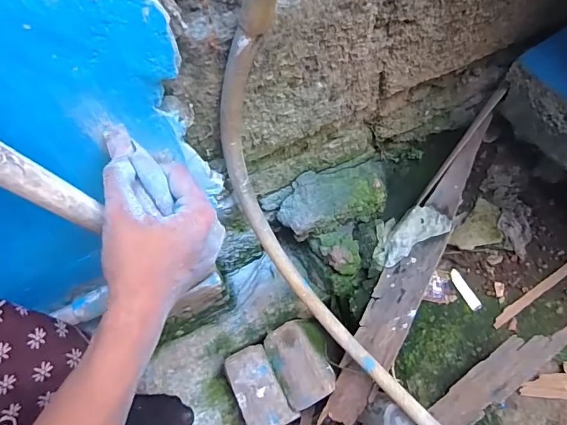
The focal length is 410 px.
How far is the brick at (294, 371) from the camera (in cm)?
57.2
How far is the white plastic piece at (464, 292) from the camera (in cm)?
55.5
